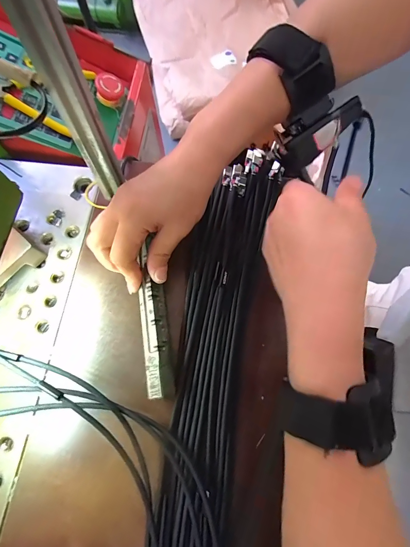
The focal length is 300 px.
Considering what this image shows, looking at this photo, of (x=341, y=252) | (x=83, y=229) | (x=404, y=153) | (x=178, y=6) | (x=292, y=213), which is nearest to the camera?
(x=341, y=252)

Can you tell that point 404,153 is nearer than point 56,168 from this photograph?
No

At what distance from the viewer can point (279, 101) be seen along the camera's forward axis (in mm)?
218

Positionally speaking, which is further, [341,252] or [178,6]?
[178,6]

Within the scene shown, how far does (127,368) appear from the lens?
257mm

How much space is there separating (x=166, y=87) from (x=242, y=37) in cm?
45.7

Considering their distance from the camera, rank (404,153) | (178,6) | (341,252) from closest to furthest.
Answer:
1. (341,252)
2. (404,153)
3. (178,6)

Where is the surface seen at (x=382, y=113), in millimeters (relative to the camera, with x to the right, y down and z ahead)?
(222, -200, 374)

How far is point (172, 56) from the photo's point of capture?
144.4 cm

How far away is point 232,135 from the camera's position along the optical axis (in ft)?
0.743

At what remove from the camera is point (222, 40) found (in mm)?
1420

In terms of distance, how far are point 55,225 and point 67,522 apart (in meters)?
0.252

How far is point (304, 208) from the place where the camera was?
0.608 ft

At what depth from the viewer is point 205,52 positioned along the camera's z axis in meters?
1.465

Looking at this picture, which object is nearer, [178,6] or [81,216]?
[81,216]

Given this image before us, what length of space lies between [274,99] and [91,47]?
1.145 feet

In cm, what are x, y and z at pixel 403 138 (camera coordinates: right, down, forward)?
(26.3, -17.8, 39.6)

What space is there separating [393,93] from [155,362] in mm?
394

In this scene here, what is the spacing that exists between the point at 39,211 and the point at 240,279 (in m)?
0.218

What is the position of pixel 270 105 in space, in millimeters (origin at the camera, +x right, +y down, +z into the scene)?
(48, -122, 218)

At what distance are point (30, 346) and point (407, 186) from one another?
1.744 ft

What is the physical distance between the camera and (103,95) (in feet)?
1.366

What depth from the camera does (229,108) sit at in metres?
0.216
